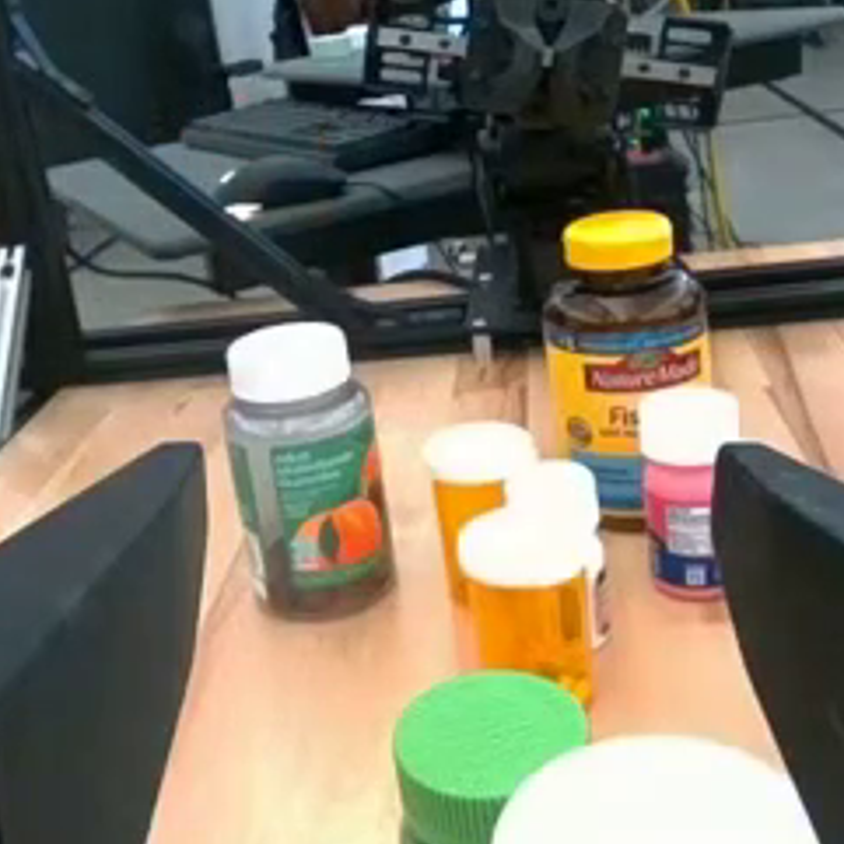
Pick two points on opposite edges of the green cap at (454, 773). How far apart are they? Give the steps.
True size ≈ 4.4 cm
Opposite edges: (411, 825), (535, 677)
Apparent size = sqrt((535 - 411)^2 + (825 - 677)^2) = 193 px
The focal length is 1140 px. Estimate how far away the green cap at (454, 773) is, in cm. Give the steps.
Depth = focal length * true size / apparent size = 1140 * 4.4 / 193 = 26.0 cm
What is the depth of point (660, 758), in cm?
19.2
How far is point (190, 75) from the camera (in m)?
4.878
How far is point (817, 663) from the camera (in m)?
0.087
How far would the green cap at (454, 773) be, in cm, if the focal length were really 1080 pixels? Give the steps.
Depth = focal length * true size / apparent size = 1080 * 4.4 / 193 = 24.6 cm
